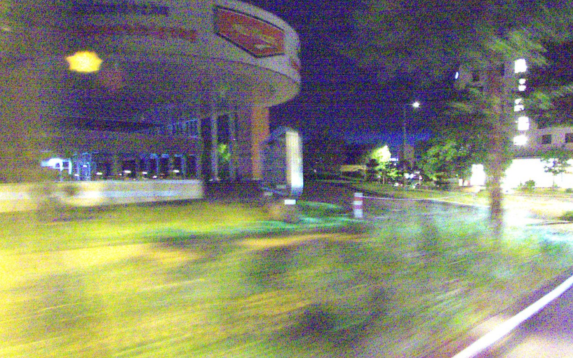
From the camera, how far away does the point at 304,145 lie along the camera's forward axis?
252ft

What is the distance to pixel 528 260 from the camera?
655 cm

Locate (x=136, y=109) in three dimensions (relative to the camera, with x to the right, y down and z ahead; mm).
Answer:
(-21368, -9529, 54346)

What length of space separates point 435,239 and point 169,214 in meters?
7.50

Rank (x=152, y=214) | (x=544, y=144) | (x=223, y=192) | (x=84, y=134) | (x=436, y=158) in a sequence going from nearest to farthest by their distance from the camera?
(x=152, y=214) → (x=223, y=192) → (x=84, y=134) → (x=436, y=158) → (x=544, y=144)

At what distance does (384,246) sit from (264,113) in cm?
4877

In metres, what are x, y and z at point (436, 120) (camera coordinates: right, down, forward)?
(20.32, -7.63, 53.36)

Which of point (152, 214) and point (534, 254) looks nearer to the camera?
point (534, 254)

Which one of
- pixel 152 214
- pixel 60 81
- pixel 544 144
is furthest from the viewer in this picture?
pixel 544 144

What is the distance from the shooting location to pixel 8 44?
2.35 m

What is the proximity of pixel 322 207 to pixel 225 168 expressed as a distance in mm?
49233

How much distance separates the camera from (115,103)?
162ft

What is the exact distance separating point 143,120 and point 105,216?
59.5 metres

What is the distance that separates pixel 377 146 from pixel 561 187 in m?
29.7

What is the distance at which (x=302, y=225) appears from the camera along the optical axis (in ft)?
38.1

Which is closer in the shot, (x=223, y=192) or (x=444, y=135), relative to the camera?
(x=223, y=192)

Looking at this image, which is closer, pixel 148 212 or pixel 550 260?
pixel 550 260

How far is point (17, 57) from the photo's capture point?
2360 millimetres

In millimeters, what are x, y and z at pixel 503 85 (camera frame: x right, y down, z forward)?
(4472, -1848, 8201)

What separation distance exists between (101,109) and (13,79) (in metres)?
57.1

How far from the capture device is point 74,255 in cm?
645

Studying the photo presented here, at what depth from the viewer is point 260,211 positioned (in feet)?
46.4

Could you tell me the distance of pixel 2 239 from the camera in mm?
7181
